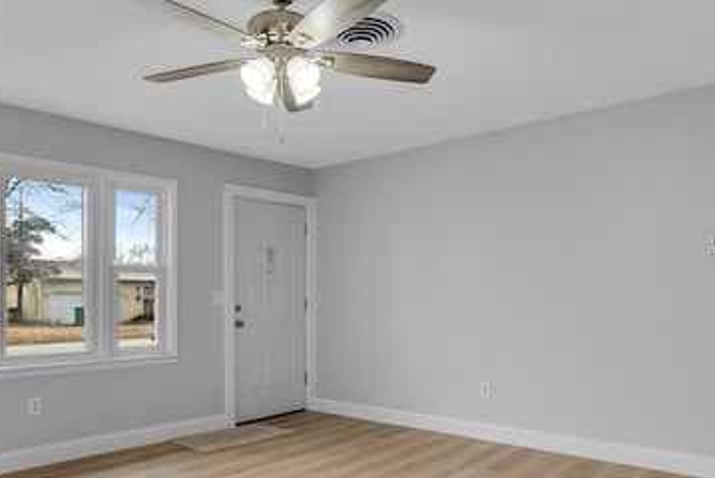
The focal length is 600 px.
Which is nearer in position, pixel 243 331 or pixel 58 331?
pixel 58 331

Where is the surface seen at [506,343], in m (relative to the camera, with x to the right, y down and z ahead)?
(1.19, 0.85, 4.75)

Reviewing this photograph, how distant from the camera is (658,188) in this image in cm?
415

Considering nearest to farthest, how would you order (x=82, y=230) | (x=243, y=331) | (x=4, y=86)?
(x=4, y=86) → (x=82, y=230) → (x=243, y=331)

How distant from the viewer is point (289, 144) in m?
5.24

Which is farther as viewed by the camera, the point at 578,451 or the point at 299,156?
the point at 299,156

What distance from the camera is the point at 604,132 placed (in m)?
4.40

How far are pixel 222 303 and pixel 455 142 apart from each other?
246 cm

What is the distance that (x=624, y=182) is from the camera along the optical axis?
14.1 ft

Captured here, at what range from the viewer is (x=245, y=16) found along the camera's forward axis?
9.56 ft

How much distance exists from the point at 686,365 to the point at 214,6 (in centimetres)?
355

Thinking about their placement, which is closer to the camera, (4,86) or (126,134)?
(4,86)

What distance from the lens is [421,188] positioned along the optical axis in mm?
5404

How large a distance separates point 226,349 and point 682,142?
385 cm

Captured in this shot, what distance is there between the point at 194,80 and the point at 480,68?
1699 millimetres

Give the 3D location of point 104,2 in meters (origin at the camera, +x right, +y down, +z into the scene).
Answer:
(-1.14, -1.04, 2.75)

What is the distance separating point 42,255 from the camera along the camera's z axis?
421cm

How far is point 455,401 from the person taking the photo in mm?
5011

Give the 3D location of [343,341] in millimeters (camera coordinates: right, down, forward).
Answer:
(-147, 1035, 5845)

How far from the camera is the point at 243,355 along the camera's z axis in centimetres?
543

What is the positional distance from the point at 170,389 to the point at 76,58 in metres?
2.65

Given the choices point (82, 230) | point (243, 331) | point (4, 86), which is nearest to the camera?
point (4, 86)

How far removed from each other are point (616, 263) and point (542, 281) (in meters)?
0.55
